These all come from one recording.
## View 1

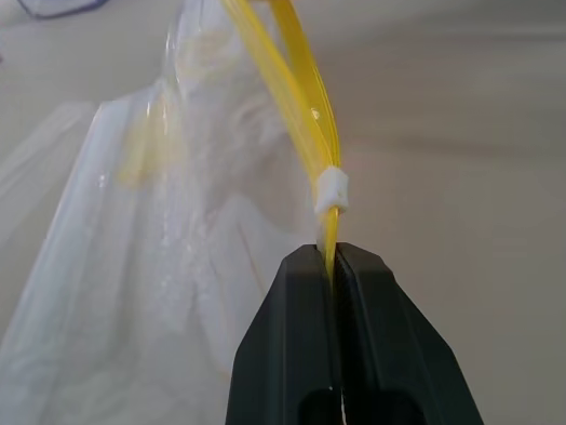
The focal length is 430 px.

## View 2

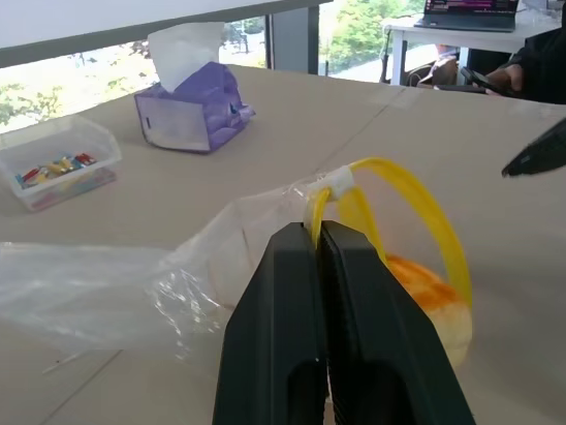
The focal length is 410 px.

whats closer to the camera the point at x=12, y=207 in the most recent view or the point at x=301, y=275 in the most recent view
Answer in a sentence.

The point at x=301, y=275 in the most recent view is closer.

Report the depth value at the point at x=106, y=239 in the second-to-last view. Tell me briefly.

Approximately 18.0 cm.

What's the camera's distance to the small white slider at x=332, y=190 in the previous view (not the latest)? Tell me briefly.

Roughly 9.2 cm.

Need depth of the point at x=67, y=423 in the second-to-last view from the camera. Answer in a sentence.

The camera is 12.7 cm from the point at x=67, y=423 in the second-to-last view.

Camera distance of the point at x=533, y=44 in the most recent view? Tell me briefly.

Roughly 97.0 cm from the viewpoint.

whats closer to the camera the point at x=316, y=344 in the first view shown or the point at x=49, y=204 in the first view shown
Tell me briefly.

the point at x=316, y=344 in the first view shown

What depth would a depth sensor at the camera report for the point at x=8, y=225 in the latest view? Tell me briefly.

Depth: 32.5 cm.

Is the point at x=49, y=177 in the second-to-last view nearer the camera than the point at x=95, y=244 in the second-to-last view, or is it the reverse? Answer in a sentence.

The point at x=95, y=244 in the second-to-last view sits closer.

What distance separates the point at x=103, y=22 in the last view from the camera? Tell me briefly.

Roughly 69.6 cm.

